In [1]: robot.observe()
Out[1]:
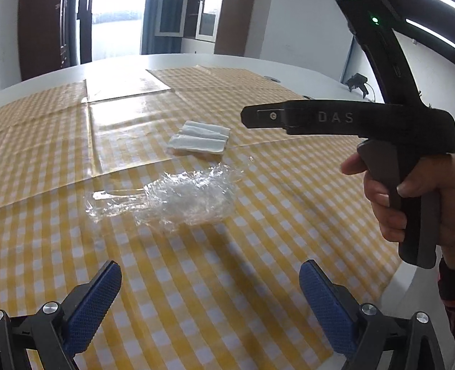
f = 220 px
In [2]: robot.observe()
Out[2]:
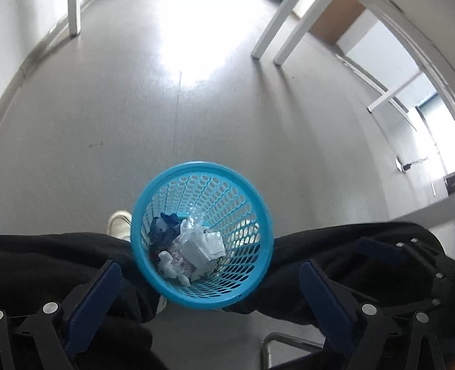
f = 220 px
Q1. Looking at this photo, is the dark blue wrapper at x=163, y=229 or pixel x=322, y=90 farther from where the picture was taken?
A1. pixel x=322, y=90

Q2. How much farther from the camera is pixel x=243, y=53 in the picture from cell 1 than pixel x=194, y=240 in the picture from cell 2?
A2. 1782 mm

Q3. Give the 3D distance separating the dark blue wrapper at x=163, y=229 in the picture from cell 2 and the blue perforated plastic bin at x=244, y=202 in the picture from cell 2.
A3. 187 mm

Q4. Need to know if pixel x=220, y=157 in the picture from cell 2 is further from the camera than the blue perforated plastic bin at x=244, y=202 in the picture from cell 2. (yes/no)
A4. yes

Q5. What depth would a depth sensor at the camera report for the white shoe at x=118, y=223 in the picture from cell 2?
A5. 494 mm

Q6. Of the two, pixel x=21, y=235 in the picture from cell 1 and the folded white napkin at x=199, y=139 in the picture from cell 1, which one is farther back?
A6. the folded white napkin at x=199, y=139 in the picture from cell 1

